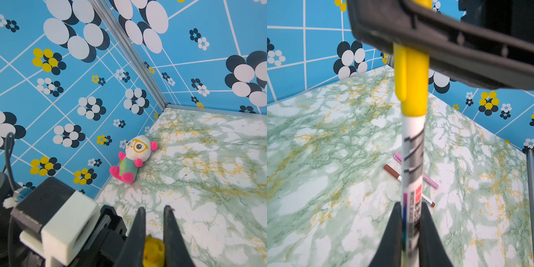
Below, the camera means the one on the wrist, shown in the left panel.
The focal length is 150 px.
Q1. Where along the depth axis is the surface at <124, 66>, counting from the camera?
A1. 69.7cm

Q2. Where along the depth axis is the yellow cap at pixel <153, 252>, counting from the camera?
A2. 5.9cm

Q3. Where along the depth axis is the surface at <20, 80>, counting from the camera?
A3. 54.8cm

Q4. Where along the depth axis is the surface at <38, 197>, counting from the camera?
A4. 11.3cm

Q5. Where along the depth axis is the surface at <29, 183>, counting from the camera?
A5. 63.1cm

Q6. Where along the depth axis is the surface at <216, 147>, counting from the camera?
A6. 44.4cm

